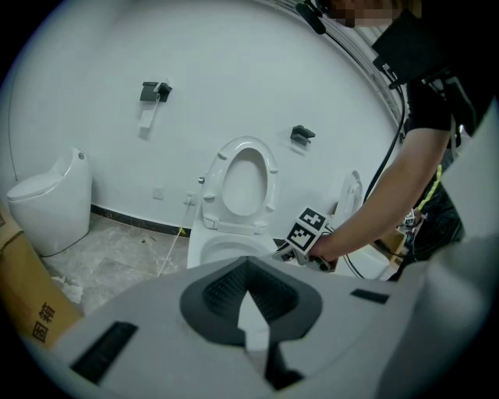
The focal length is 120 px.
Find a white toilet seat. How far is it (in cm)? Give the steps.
Pixel: (239, 193)
Edge pixels: (236, 232), (245, 136)
Size in pixels = sqrt((245 - 236)**2 + (232 - 136)**2) = 96 px
True size ~ 44.9 cm
Distance = focal length * true size / size in pixels = 120 * 44.9 / 96 = 56.1 cm
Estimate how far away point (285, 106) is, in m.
0.771
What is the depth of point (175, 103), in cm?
59.1
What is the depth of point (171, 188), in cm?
77.7
